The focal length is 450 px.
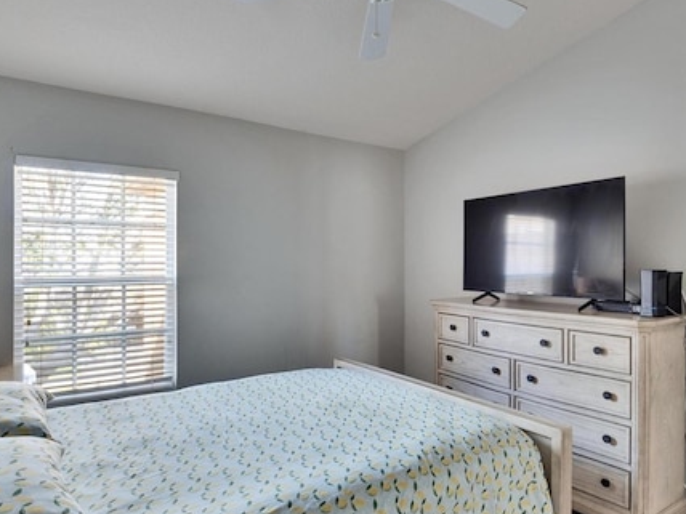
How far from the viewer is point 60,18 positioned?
93.0 inches

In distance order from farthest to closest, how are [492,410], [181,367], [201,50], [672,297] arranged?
[181,367], [201,50], [672,297], [492,410]

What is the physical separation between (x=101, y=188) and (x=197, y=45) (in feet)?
3.70

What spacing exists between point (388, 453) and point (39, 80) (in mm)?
2922

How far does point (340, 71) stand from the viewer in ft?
10.0

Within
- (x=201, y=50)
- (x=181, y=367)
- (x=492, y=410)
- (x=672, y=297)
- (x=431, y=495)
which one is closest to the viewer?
(x=431, y=495)

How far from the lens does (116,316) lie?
10.2 ft

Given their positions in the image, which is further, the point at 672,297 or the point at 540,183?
the point at 540,183

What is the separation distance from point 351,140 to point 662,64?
2338 mm

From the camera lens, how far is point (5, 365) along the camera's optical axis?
8.96ft

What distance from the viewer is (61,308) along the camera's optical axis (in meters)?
2.94

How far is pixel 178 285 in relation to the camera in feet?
10.7

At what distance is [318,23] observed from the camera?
260 cm

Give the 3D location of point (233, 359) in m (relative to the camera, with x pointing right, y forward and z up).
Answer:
(-0.81, 3.45, -0.77)

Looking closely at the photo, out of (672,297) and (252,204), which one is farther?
(252,204)

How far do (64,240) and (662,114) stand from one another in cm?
366

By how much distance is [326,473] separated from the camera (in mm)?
1364

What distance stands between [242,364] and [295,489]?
2303 mm

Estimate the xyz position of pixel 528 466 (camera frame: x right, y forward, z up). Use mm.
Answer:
(687, 1615, -777)

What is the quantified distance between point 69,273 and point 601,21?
12.1ft

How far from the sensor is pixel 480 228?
3186 millimetres

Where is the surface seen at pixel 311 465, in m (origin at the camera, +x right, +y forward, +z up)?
(-0.10, 1.44, -0.66)

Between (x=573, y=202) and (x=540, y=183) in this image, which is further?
(x=540, y=183)
